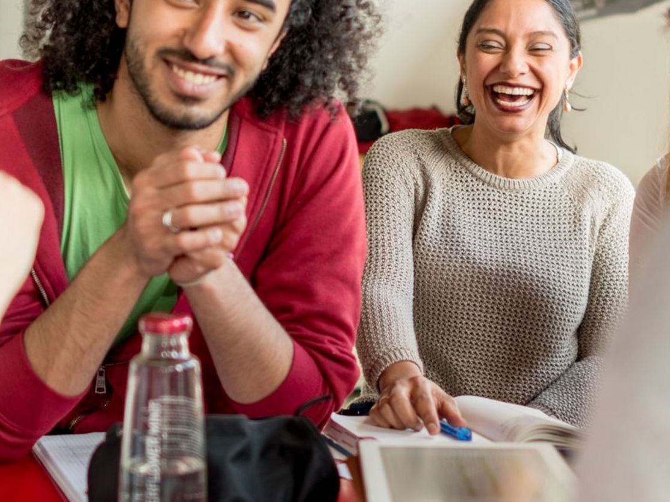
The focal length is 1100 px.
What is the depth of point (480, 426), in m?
1.168
